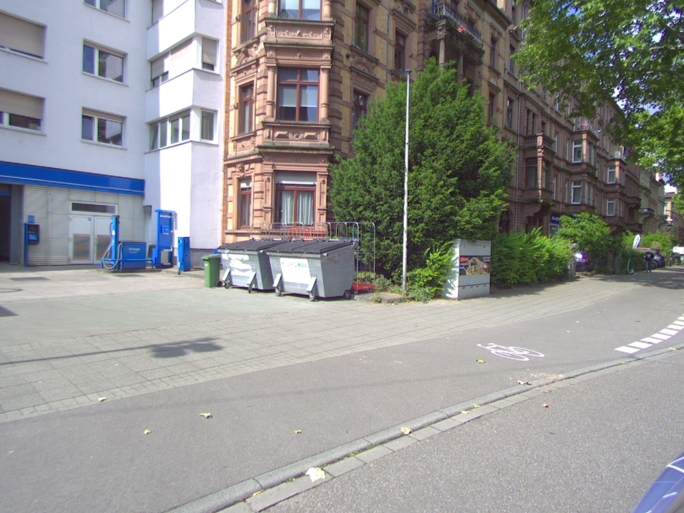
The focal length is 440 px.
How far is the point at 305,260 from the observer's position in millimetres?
10517

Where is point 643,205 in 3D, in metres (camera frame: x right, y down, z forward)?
(45.16, -7.42, 66.48)

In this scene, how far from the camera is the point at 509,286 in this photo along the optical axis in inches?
601

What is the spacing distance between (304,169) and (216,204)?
15.4 ft

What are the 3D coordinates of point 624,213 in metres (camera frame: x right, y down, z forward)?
(35.14, -5.12, 55.12)

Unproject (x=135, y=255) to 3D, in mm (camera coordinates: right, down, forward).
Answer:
(-8157, -57, 16988)

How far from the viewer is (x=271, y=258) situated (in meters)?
11.4

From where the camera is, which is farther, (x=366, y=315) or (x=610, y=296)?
(x=610, y=296)

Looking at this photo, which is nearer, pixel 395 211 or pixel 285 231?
pixel 395 211

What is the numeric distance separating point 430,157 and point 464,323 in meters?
4.46

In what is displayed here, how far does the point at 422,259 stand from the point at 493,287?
3.90 m

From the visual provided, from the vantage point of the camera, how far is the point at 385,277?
481 inches

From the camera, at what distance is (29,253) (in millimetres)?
17172

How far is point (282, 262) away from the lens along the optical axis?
11.0 m

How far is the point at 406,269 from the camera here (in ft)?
38.9

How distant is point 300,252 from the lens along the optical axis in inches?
414

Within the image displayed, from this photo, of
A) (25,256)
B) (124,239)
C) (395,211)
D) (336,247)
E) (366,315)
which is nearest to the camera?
(366,315)

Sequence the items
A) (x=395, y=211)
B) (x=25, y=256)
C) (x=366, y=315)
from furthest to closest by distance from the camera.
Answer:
(x=25, y=256) > (x=395, y=211) > (x=366, y=315)

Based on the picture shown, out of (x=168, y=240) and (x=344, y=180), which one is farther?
(x=168, y=240)

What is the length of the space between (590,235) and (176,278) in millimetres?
26435

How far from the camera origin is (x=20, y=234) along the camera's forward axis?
56.5 feet

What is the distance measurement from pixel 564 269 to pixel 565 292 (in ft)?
19.6

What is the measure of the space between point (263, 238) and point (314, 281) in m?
3.44
